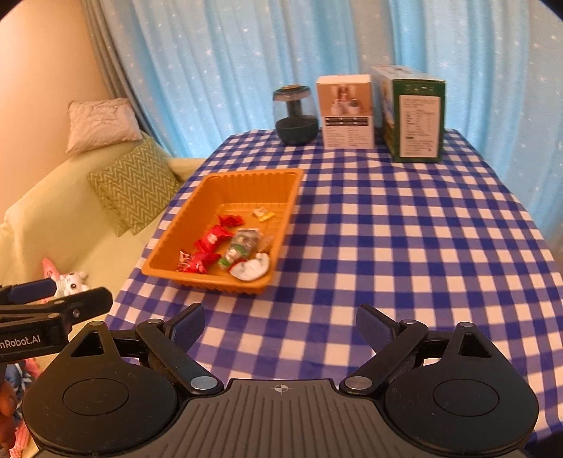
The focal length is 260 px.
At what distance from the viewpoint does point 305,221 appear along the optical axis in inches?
18.81

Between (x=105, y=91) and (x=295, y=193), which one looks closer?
(x=295, y=193)

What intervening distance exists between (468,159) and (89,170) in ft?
5.122

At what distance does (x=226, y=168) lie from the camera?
2.269 feet

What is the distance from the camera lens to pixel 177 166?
1300mm

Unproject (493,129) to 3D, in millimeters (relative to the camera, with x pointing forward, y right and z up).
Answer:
(615, 730, 392)

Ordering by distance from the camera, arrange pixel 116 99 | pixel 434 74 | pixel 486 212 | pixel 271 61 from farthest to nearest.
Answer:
1. pixel 116 99
2. pixel 271 61
3. pixel 434 74
4. pixel 486 212

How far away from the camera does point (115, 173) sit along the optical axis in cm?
108.3

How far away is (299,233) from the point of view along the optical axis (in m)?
0.459

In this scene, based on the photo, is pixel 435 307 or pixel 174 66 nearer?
pixel 435 307

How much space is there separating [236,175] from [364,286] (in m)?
0.332

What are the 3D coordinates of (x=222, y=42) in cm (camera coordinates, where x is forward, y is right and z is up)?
(83.2, -24.1, 83.2)

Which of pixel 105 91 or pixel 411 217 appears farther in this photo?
pixel 105 91

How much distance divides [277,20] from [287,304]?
0.928 m

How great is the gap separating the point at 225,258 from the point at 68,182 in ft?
3.853

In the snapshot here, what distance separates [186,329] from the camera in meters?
0.101

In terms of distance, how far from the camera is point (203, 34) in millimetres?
805

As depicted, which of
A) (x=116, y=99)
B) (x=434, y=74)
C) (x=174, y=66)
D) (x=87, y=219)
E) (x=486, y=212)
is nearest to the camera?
(x=486, y=212)

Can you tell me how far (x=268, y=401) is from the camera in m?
0.051

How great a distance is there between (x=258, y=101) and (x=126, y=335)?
1.121 metres

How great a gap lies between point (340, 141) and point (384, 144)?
120mm

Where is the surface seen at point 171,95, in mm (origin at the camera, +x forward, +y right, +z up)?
(1139, -571, 780)

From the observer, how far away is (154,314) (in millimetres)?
386
